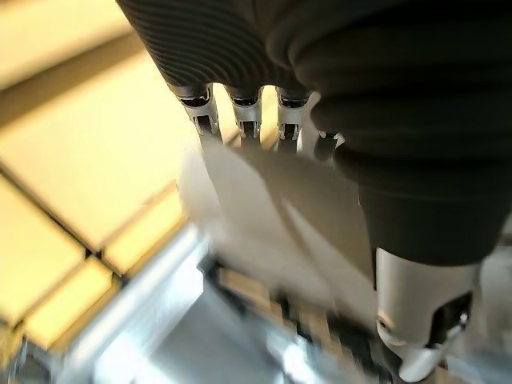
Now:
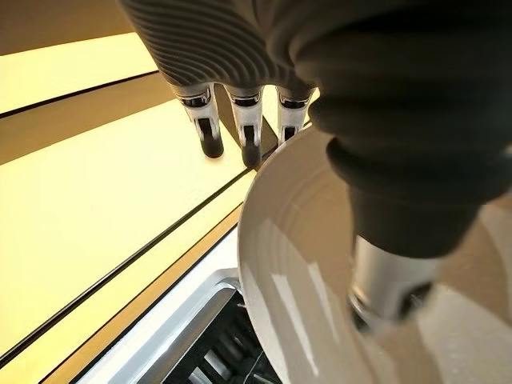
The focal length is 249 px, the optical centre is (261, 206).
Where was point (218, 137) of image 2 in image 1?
on the gripper
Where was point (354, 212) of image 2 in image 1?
on the gripper
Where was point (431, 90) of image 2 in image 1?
on the gripper
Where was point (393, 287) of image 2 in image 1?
on the gripper
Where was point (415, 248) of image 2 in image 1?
on the gripper
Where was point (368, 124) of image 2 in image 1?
on the gripper
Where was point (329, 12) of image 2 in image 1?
on the gripper
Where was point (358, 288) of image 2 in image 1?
on the gripper
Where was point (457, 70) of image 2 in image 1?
on the gripper
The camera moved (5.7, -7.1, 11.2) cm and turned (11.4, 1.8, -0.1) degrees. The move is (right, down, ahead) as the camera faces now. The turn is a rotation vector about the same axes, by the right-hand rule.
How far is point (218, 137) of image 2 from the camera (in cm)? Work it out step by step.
In image 1: it moves with the camera, so can't triangulate
Depth ≈ 14.7 cm
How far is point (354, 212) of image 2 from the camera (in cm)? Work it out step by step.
In image 1: it moves with the camera, so can't triangulate
Depth ≈ 7.2 cm
